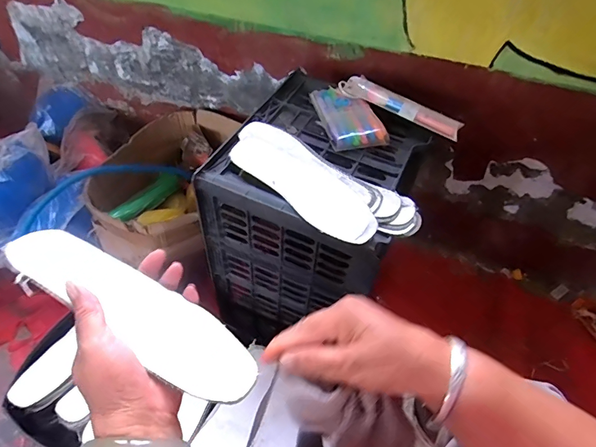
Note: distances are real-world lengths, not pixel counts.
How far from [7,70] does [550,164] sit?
1.449 m

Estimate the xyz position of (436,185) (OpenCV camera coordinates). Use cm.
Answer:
(33.4, -9.2, 93.6)

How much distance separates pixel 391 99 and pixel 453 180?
359 millimetres

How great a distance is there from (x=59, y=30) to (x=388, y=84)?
0.825m

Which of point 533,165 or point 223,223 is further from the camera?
point 533,165

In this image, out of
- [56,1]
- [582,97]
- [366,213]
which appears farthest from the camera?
[56,1]

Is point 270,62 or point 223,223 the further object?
point 270,62

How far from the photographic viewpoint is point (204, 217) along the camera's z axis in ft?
1.934

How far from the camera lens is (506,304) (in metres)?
1.001

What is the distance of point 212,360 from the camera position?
1.030ft

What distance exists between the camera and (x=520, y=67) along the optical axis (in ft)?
2.327

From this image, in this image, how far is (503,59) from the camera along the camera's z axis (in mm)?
721

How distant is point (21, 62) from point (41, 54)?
0.095 metres

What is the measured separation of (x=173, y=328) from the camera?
323 millimetres

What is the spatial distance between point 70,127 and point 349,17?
73.1 cm

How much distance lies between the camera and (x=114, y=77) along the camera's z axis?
39.87 inches

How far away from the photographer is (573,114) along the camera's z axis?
712 millimetres

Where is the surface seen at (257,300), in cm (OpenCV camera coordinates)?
(-7.6, 14.4, 72.3)

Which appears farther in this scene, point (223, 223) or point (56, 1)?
point (56, 1)

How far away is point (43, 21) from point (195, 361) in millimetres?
1052

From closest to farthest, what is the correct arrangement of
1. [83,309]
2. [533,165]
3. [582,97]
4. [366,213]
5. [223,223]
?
1. [83,309]
2. [366,213]
3. [223,223]
4. [582,97]
5. [533,165]

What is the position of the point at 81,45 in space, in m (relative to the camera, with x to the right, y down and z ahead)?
(-0.547, -0.450, 0.976)

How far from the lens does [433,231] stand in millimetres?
1024
